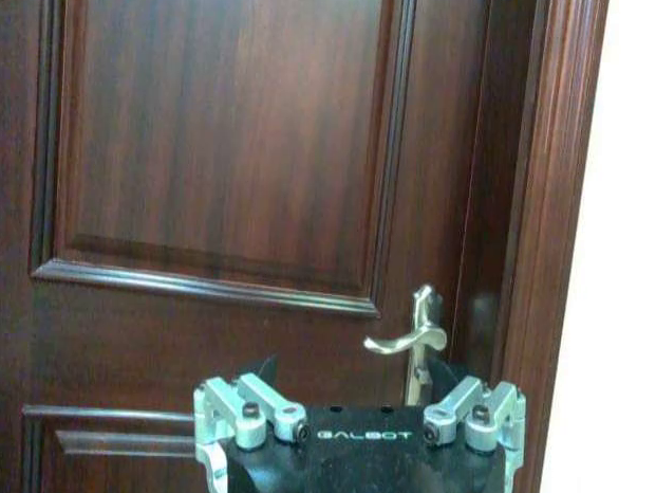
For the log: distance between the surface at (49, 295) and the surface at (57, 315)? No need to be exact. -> 2 centimetres
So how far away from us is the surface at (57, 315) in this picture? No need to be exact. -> 43 centimetres
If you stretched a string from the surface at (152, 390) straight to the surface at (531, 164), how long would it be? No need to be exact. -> 52 centimetres
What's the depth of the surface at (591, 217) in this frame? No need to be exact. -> 43 centimetres
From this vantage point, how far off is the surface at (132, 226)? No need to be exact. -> 44 centimetres
